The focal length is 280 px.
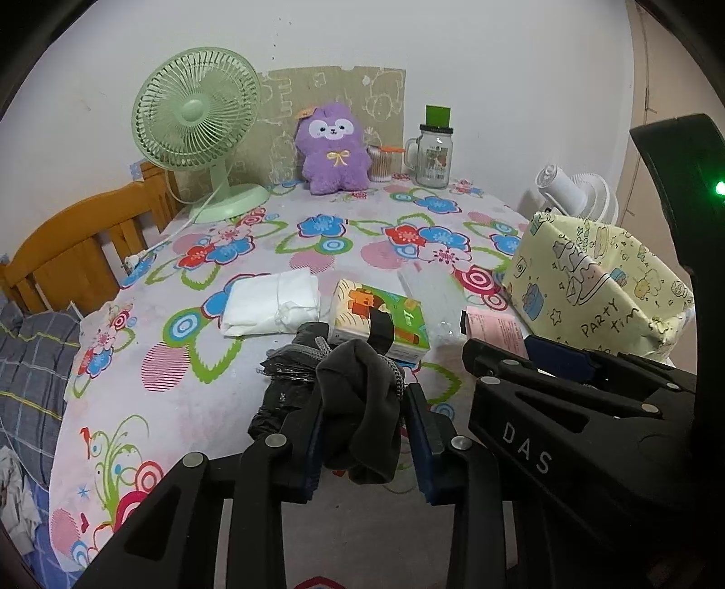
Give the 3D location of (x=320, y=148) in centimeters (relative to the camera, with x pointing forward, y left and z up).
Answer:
(46.5, 8.7, 32.5)

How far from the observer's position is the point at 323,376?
10.3cm

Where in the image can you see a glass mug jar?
(433, 156)

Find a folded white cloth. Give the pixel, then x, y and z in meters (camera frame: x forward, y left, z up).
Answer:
(272, 308), at (0.224, 0.078, 0.007)

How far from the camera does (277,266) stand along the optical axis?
1.036 feet

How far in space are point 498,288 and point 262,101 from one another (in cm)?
60.4

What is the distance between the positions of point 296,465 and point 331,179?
1.699 ft

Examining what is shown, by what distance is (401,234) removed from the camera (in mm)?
375

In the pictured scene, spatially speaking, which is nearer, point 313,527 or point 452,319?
point 313,527

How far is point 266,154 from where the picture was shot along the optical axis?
53.8 centimetres

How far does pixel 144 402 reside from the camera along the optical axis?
6.84 inches

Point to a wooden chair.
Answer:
(77,254)

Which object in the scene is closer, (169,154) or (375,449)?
(375,449)

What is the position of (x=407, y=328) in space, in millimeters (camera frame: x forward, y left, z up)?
(201, -30, -8)

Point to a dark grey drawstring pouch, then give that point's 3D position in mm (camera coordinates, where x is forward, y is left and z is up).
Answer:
(360,408), at (98, 2, -33)

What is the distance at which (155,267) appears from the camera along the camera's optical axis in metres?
0.327

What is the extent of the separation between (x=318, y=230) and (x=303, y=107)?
36.7cm

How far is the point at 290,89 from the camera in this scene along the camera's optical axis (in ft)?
1.464

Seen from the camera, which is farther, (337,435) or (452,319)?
(452,319)

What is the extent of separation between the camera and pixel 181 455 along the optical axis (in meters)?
0.148

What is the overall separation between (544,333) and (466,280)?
11.1 cm

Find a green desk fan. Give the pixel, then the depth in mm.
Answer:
(195, 123), 279 mm

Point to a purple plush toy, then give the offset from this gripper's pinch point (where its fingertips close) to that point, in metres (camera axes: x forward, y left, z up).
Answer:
(333, 150), offset (0.335, 0.061, 0.355)
